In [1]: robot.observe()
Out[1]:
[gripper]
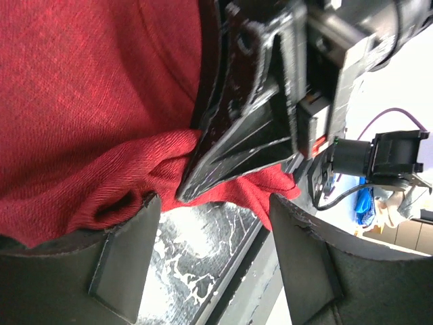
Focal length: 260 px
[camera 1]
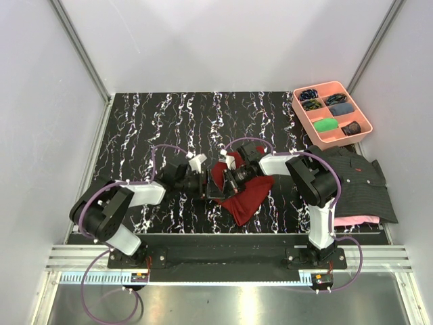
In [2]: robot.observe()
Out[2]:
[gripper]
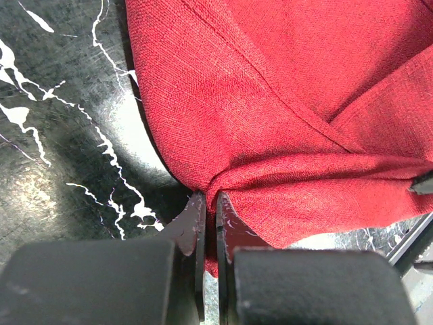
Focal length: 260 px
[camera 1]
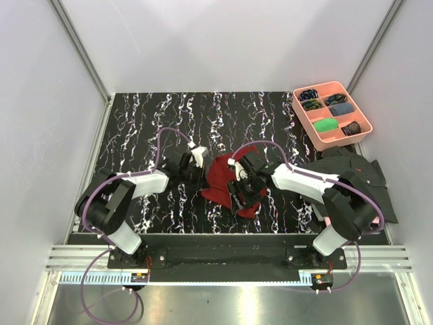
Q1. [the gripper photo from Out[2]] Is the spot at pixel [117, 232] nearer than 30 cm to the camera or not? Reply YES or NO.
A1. YES.

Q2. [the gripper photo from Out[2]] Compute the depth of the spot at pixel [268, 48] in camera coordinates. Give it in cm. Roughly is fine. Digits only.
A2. 15

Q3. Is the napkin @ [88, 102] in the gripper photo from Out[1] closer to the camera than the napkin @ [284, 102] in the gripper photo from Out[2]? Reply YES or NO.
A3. YES.

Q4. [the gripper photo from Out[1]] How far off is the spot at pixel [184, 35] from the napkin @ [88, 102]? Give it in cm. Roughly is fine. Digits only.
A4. 8

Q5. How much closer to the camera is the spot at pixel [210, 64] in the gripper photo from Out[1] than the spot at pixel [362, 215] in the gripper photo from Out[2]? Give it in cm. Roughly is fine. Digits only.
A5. 6

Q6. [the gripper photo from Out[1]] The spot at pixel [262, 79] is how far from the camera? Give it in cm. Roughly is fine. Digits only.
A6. 10

